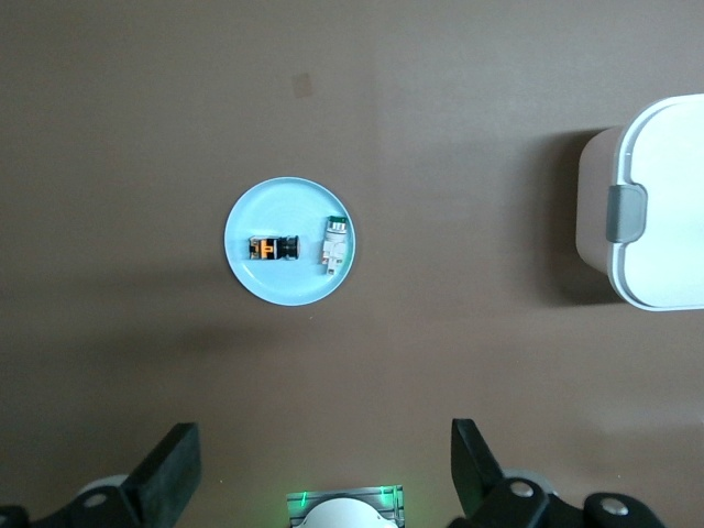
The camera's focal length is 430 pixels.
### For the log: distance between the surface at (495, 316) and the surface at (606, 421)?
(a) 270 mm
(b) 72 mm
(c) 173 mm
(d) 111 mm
a

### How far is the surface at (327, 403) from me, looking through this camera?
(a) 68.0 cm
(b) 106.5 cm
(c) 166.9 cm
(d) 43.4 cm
a

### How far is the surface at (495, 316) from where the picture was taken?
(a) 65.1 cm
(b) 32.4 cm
a

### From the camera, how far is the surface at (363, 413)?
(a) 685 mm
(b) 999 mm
a

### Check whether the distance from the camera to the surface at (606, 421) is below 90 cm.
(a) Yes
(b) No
a

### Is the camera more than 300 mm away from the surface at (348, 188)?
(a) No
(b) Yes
b

